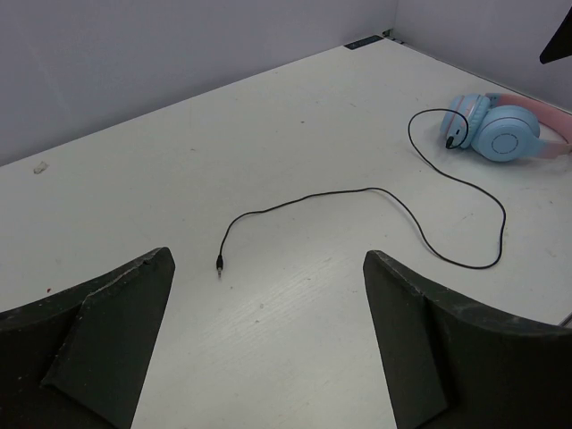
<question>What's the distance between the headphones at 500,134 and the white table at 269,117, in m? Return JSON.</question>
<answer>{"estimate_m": 0.384}</answer>
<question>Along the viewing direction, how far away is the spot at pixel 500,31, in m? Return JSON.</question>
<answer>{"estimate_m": 0.714}</answer>
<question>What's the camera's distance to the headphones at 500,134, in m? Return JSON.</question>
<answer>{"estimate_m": 0.504}</answer>
